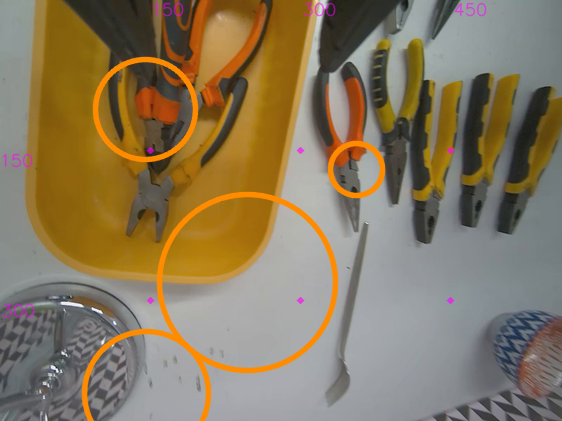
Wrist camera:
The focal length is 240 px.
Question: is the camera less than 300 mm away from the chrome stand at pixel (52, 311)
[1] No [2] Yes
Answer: 2

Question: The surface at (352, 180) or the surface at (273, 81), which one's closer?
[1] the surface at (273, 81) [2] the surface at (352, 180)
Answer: 1

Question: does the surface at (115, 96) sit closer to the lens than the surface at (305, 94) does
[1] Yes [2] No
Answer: 1

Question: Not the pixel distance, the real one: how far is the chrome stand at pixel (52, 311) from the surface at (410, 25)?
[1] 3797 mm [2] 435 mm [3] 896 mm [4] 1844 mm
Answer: 2

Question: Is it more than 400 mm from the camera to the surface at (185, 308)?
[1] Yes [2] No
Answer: 2

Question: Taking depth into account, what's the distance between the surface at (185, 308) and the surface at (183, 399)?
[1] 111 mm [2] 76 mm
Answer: 1

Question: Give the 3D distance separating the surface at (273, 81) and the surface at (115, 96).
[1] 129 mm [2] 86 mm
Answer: 1

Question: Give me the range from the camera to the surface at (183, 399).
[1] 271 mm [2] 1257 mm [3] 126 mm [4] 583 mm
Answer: 1

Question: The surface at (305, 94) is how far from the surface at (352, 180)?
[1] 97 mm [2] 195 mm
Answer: 1

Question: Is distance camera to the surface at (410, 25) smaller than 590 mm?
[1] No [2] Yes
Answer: 2

